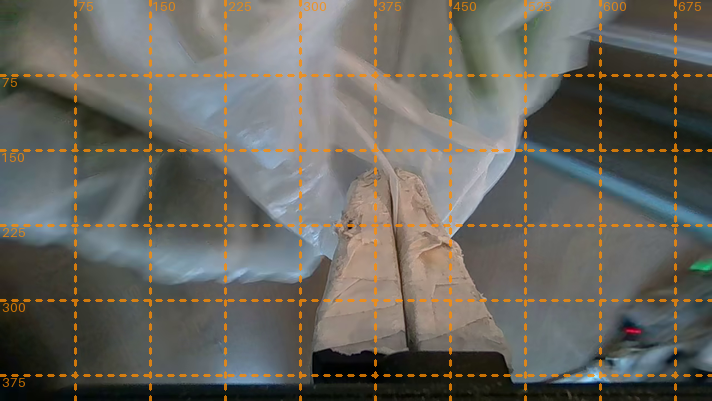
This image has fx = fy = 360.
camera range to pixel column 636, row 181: 40 centimetres
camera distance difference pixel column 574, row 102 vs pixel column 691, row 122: 9 centimetres
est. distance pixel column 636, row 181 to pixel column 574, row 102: 12 centimetres
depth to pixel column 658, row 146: 38 centimetres
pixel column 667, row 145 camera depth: 37 centimetres
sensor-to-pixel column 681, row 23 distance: 35 centimetres
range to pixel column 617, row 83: 40 centimetres
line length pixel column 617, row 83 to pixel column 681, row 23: 7 centimetres
